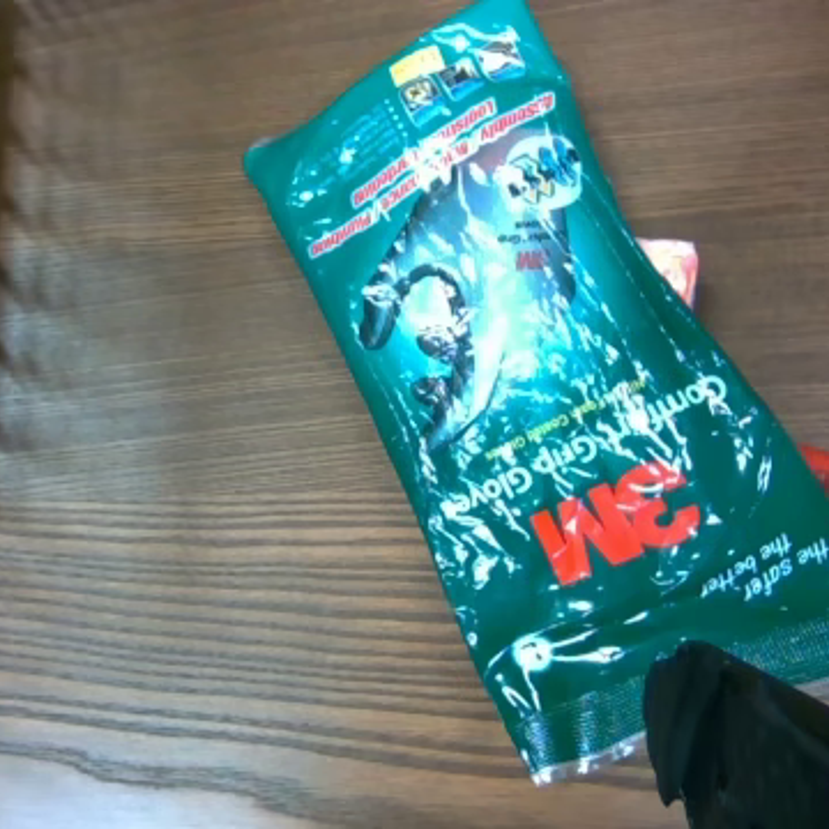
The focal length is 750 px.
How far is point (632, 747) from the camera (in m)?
0.271
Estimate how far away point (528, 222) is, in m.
0.291
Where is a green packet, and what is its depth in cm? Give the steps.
Location: (634, 528)
Edges: (415, 511), (704, 330)
Size in the image = sqrt((704 - 415)^2 + (511 - 330)^2) = 341 px
True size: about 12.8 cm
Distance from the camera = focal length * true size / size in the image = 750 * 12.8 / 341 = 28.2 cm
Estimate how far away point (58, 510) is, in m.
0.348
